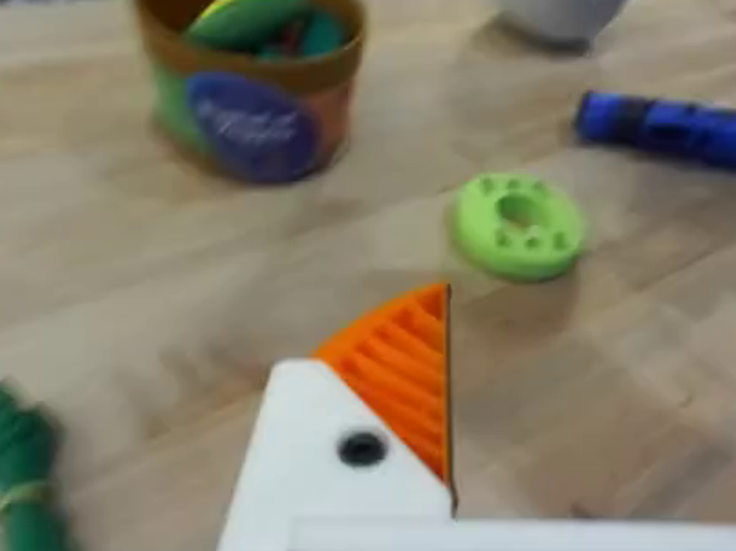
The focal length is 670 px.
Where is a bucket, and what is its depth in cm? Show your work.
Pixel: (253, 112)
Edges: (151, 68), (357, 68)
Apparent span = 357 - 151 = 206 px
Physical span ≈ 11.8 cm
Distance from the camera = focal length · physical span / apparent span = 670 · 11.8 / 206 = 38.4 cm
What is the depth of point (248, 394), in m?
0.337
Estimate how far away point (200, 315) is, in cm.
36.2
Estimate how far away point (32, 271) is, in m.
0.359
